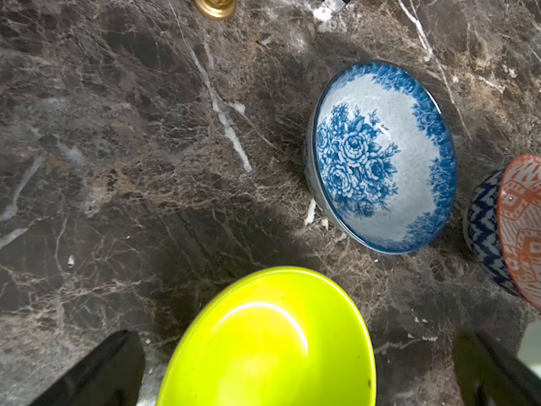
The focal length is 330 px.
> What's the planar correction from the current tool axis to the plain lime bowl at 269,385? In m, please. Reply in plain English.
The in-plane displacement from the gripper axis to the plain lime bowl at 269,385 amounts to 0.017m left and 0.111m down.
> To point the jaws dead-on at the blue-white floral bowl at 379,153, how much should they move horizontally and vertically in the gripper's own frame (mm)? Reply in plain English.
In the end effector's frame, pointing the fingers straight at the blue-white floral bowl at 379,153 calls for a shift of 63mm right and 22mm down.
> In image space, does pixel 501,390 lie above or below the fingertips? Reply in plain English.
Pixel 501,390 appears below the fingertips in the 2D image.
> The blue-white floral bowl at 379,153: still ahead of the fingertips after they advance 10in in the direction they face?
no
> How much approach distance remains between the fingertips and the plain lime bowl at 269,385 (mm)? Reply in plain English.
Along where the gripper points, the separation between its tips and the plain lime bowl at 269,385 is 54mm.
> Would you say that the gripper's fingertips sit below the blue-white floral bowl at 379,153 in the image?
Yes.
